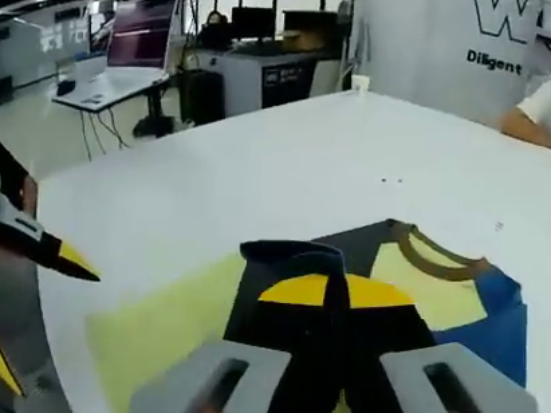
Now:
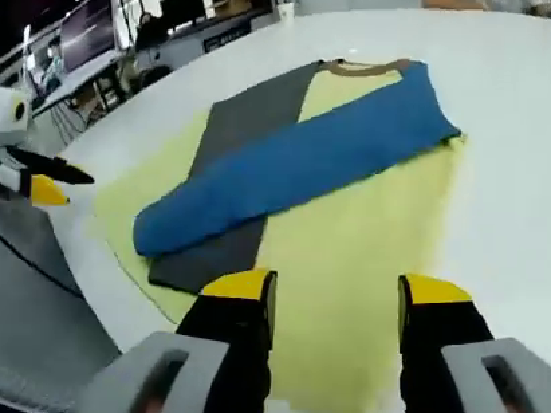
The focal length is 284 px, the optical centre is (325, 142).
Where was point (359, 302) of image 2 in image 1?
out of view
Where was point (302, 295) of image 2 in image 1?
out of view
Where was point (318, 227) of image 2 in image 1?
out of view
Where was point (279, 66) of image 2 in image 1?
[341, 196]
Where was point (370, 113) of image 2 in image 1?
hidden
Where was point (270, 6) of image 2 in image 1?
[340, 52]
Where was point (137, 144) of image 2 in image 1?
[151, 250]
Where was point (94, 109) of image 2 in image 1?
hidden
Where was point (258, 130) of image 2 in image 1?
hidden
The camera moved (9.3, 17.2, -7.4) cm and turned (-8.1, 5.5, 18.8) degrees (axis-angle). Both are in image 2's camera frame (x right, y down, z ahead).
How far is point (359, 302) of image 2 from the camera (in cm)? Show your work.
In image 1: out of view, so can't triangulate
Depth by eye ≈ 14.1 cm
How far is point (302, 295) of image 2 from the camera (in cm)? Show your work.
In image 1: out of view, so can't triangulate
Depth by eye ≈ 15.2 cm
